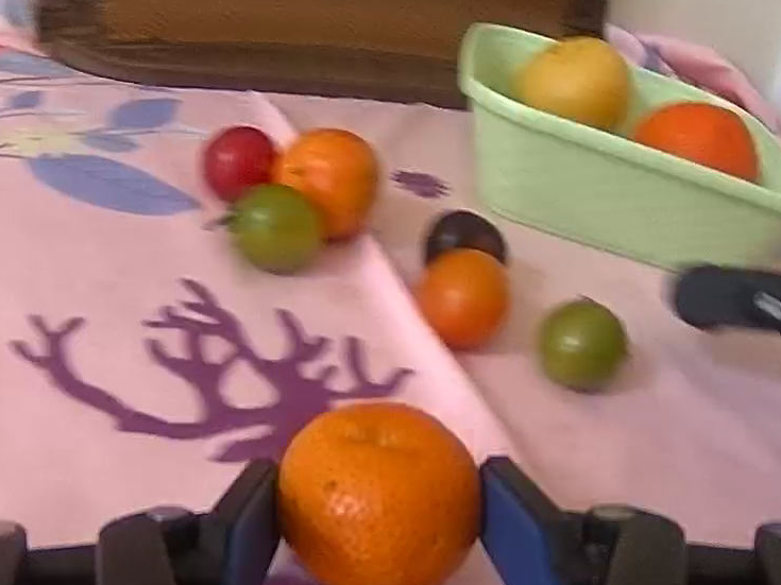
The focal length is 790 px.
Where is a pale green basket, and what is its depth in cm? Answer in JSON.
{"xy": [552, 173], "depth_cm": 31.4}
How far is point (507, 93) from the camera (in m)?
0.44
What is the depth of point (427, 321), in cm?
24.2
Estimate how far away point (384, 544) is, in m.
0.13
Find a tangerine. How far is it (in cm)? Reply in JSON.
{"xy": [380, 509], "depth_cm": 13.4}
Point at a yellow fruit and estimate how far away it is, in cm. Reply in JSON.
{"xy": [581, 82], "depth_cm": 38.9}
